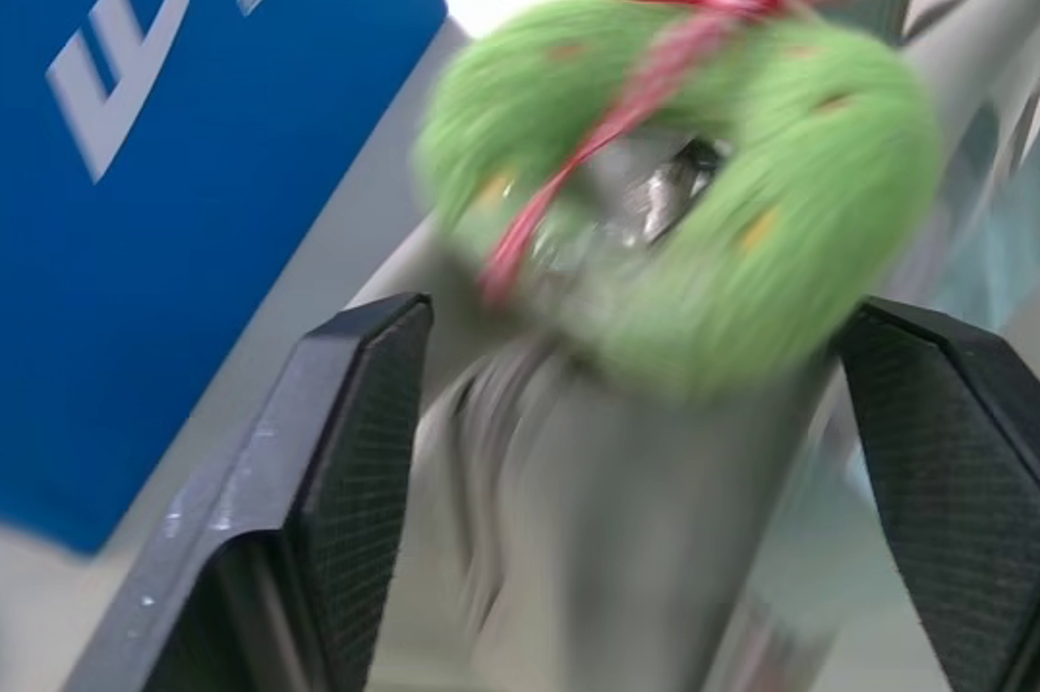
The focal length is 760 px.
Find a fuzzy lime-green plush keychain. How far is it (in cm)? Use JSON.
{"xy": [820, 116], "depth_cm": 8.4}
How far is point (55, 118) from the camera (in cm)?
21.7
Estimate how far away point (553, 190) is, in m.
0.100
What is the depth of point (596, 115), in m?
0.097
